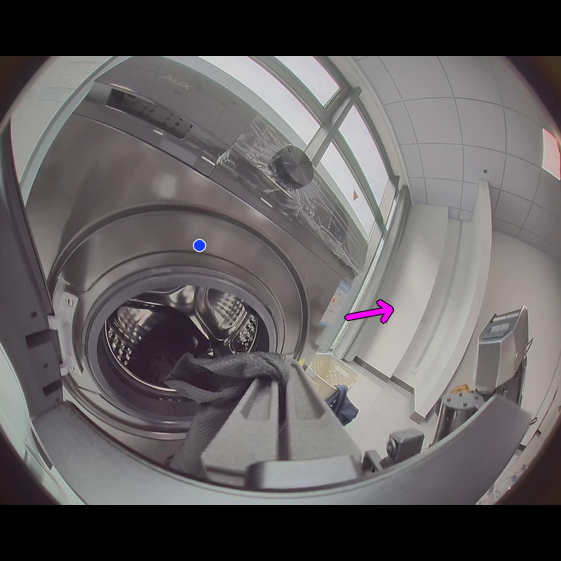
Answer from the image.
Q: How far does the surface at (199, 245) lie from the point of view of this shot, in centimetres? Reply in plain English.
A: The camera is 17.0 cm from the surface at (199, 245).
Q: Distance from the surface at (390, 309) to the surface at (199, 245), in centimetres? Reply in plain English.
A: roughly 245.0 cm
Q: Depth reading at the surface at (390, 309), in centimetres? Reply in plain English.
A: 192.9 cm.
